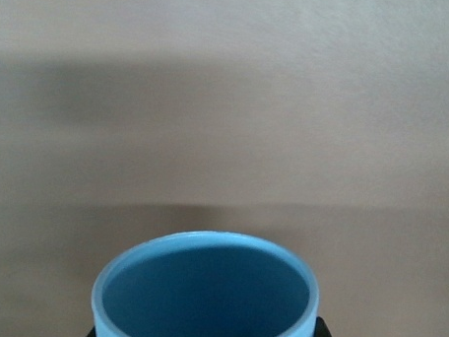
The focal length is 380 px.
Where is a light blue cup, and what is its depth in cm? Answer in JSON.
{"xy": [206, 313], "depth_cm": 17.5}
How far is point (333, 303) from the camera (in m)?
0.24
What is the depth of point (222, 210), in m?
0.22
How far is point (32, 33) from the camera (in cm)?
18.1
